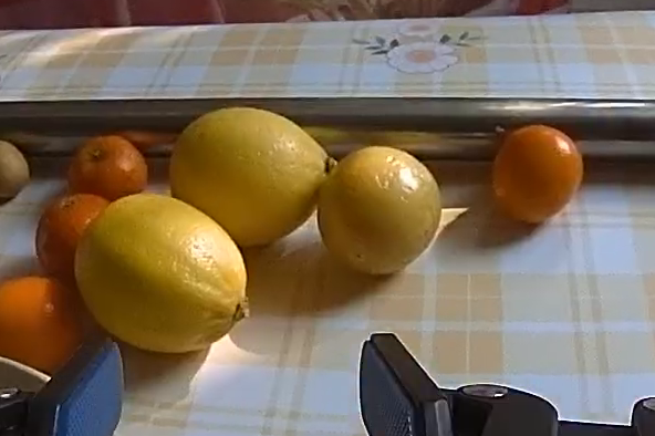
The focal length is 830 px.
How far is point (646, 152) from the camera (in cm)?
32.4
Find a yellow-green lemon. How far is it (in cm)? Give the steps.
Location: (245, 167)
Opposite edges: (188, 125), (308, 215)
Size in pixels = √((308 - 188)² + (215 - 125)²) = 150 px
True size ≈ 5.7 cm
Depth = focal length × true size / size in pixels = 830 × 5.7 / 150 = 31.5 cm
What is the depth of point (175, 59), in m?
0.472
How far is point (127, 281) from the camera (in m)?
0.269
